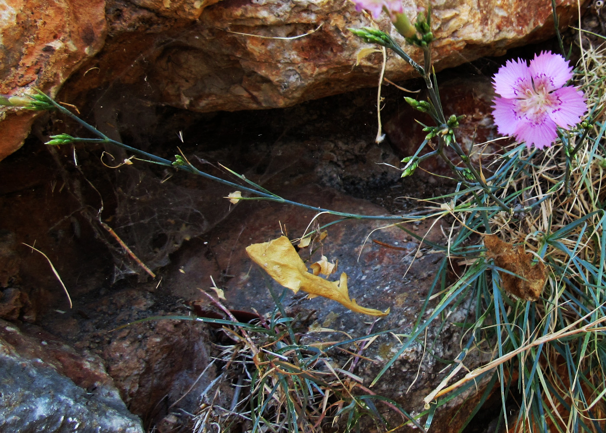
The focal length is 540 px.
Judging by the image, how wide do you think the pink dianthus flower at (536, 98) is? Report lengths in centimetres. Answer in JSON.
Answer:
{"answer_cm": 3.0}
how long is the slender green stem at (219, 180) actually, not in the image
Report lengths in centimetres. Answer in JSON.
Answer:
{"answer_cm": 13.7}
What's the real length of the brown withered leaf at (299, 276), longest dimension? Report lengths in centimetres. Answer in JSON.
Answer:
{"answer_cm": 5.9}
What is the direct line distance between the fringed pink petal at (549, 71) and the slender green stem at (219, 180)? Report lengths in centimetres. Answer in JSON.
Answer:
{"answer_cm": 11.5}
